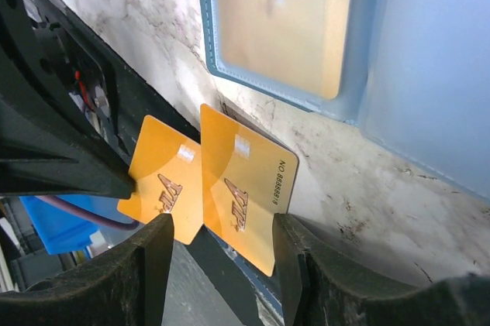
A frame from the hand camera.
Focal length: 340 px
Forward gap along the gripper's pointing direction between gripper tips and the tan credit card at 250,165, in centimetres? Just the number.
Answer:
1.8
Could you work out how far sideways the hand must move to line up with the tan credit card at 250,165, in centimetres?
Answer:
right by 1.2
